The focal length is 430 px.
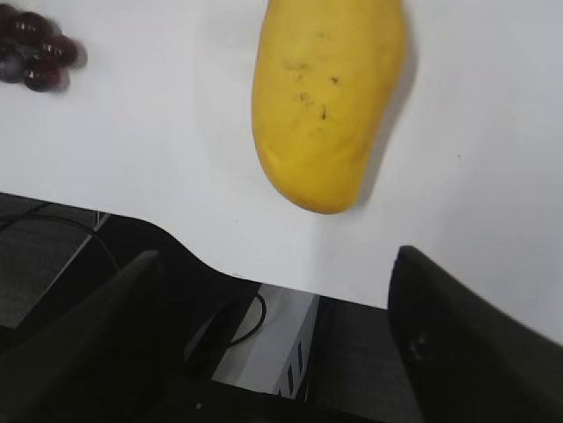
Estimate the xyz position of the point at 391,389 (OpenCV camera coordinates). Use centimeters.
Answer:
(24.1, 43.0, 96.7)

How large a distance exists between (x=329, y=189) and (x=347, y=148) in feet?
0.064

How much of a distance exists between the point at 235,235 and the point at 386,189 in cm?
8.6

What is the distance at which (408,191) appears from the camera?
21.6cm

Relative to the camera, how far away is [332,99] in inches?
6.50

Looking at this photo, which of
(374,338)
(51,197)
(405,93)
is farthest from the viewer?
(374,338)

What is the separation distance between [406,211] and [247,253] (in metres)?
0.088

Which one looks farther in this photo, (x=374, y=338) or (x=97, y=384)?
(x=374, y=338)

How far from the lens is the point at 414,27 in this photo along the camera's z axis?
0.201 m

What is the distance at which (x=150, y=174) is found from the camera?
24.2cm

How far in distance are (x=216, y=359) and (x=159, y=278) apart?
0.468m

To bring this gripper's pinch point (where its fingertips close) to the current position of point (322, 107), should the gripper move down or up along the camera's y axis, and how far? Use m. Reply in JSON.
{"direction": "up", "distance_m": 0.059}

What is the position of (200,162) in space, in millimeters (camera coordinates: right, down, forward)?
(-45, -18, 235)

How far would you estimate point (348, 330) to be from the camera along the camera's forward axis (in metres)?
0.964

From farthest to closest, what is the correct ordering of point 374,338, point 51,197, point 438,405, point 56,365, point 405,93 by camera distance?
point 374,338 > point 51,197 > point 405,93 > point 438,405 > point 56,365

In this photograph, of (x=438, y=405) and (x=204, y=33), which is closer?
(x=438, y=405)

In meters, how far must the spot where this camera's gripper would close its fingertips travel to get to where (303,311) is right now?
0.630

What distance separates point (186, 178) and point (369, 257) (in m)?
0.108

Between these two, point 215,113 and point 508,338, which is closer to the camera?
point 508,338

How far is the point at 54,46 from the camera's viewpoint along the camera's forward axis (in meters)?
0.224

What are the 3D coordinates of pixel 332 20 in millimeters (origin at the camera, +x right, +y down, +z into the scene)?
(18, -64, 158)

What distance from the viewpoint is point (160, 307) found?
11.5 centimetres

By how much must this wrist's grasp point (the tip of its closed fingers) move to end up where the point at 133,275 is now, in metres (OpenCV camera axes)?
(-0.034, -0.007, -0.019)

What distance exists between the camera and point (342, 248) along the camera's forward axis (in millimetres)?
229

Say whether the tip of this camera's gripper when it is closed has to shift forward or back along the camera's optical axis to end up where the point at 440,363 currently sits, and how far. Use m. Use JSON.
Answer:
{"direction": "back", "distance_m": 0.033}

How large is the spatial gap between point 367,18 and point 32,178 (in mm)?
212

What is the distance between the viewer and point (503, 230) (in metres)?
0.212
